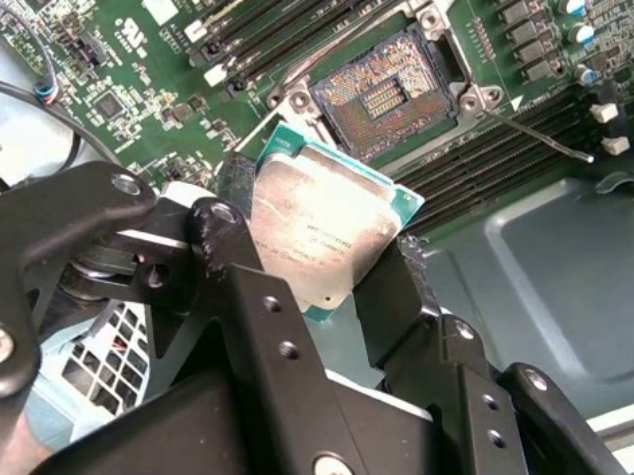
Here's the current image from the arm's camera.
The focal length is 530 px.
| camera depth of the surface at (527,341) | 232 mm |
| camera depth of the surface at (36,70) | 259 mm |
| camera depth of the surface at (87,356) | 289 mm |
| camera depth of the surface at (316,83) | 265 mm |
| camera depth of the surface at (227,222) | 115 mm |
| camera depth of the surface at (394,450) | 82 mm |
